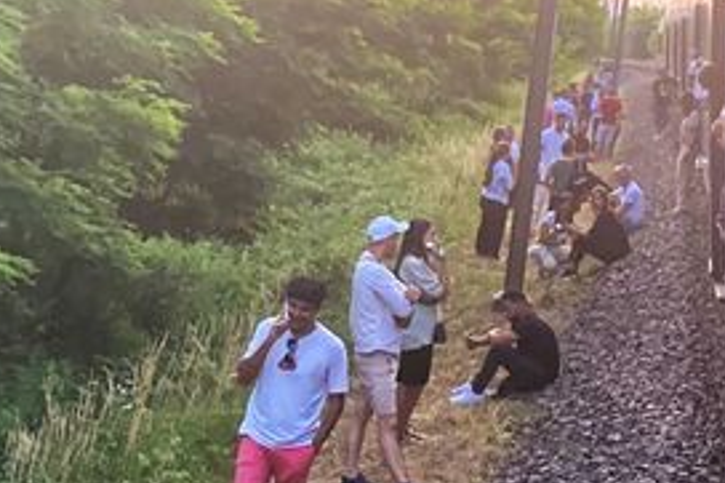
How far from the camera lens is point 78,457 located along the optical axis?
10.6 meters

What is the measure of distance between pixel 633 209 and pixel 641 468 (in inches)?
379

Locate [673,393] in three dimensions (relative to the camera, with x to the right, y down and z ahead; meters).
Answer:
(2.27, 1.11, 12.79)

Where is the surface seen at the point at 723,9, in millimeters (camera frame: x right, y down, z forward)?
(2879, -1848, 14113)

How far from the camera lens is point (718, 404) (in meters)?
12.5

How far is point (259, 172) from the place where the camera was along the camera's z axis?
24898 mm

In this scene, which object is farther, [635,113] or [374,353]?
[635,113]

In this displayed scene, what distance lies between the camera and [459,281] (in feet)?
63.4

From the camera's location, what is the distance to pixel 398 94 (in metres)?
36.9

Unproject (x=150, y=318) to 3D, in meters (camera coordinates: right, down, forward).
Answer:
(-2.02, 0.74, 17.04)

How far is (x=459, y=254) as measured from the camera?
69.6 ft

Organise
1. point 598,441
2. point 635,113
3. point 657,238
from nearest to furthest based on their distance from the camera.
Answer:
1. point 598,441
2. point 657,238
3. point 635,113

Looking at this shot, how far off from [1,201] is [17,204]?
0.16 m

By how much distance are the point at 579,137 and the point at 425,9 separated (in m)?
17.7

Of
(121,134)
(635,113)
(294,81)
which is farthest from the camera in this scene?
(635,113)

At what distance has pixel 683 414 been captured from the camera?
1196 centimetres

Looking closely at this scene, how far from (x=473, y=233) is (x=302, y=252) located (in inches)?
157

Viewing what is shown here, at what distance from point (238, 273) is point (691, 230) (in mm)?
7011

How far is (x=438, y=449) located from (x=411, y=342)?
1319 mm

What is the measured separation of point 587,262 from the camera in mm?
20384

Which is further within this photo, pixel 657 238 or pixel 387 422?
pixel 657 238

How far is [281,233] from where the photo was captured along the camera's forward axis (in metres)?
22.1
